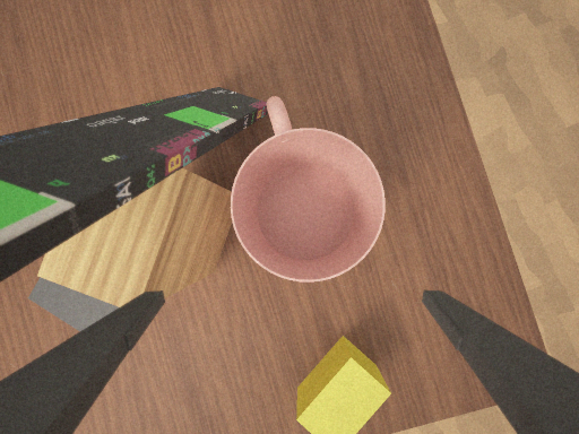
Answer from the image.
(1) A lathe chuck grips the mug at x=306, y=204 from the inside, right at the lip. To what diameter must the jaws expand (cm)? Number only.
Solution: 7.5
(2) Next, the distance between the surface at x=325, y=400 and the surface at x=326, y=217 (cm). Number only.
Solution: 11.8
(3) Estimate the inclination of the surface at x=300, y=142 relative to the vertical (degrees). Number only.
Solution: 1
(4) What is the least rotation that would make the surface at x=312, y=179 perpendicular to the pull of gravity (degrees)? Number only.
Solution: 0
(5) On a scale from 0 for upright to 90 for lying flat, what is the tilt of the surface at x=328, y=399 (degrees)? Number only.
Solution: 90
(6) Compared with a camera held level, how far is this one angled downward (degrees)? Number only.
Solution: 87
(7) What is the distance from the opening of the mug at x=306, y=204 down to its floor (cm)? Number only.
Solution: 6.8
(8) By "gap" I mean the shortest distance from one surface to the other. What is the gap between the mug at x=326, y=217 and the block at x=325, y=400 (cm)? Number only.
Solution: 5.9
